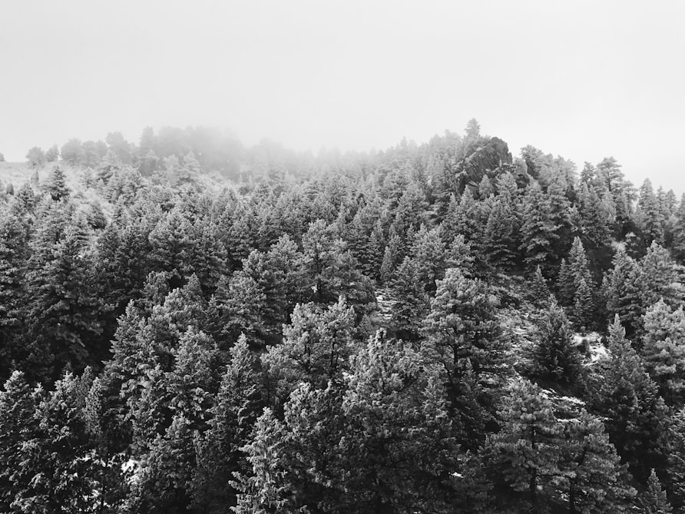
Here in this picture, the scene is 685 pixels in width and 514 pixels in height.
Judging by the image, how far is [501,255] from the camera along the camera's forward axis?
62054mm

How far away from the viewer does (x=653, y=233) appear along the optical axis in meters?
65.7

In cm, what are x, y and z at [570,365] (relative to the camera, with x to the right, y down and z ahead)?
(2361, 1122, 4071)

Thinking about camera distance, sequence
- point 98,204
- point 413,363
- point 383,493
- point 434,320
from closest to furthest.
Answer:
point 383,493 → point 413,363 → point 434,320 → point 98,204

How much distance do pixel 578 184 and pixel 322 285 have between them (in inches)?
2363

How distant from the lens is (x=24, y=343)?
107ft

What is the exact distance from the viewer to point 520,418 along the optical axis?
25.0 m

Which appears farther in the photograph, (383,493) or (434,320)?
(434,320)

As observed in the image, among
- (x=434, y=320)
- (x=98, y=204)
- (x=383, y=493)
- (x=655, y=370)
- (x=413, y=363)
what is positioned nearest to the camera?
(x=383, y=493)

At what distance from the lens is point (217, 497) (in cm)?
2372

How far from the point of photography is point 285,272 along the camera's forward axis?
4497cm

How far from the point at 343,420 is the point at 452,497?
28.1 feet

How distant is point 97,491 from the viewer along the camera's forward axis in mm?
22363

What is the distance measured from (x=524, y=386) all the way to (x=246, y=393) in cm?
1837

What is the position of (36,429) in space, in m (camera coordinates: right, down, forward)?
(-16.42, 9.24, 21.90)

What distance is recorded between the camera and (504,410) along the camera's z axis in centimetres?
2667

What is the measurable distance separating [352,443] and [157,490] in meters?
12.0

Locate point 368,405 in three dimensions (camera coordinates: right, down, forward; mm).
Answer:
(1546, 8569, 23027)

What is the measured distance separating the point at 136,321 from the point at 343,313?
17.0 m

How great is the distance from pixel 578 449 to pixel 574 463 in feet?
3.10

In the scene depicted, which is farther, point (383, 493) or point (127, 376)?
point (127, 376)

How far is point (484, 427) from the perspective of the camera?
28614 millimetres
